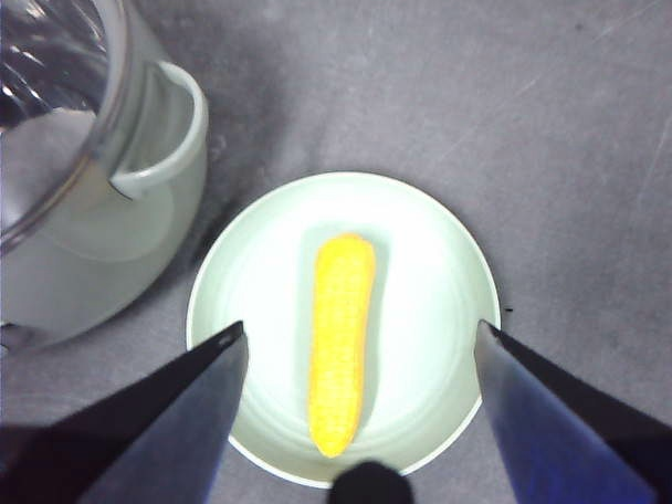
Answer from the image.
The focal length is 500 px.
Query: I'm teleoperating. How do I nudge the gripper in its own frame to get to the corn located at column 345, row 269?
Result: 10 mm to the left, 60 mm down, 171 mm forward
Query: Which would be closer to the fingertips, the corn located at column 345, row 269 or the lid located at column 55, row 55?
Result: the corn
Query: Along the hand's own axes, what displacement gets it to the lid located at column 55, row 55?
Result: 210 mm to the left, 65 mm up, 250 mm forward
